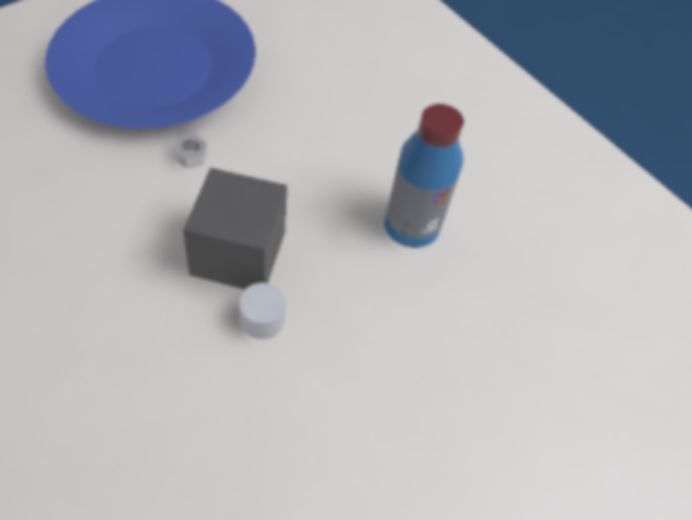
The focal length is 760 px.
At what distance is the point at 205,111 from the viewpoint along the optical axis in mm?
657

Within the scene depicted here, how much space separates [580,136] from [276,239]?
0.311 meters

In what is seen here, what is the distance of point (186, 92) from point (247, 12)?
134 millimetres

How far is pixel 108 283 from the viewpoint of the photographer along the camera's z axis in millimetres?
575

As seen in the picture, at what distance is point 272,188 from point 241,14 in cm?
28.8

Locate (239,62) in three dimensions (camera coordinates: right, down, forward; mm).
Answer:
(-100, -187, 704)

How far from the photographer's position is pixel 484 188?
66.5cm

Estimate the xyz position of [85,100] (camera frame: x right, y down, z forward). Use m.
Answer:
(-0.235, -0.145, 0.661)

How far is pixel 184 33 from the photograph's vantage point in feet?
2.418

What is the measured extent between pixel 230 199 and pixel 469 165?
0.232 m

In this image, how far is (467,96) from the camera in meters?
0.726

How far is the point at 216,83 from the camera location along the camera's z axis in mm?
695

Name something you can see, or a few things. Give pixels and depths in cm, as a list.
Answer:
- cube (236, 228): 54.0 cm
- nut (190, 146): 65.4 cm
- plate (150, 56): 71.5 cm
- bottle (425, 178): 55.1 cm

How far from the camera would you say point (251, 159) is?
65.9 centimetres

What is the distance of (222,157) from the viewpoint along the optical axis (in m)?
0.657
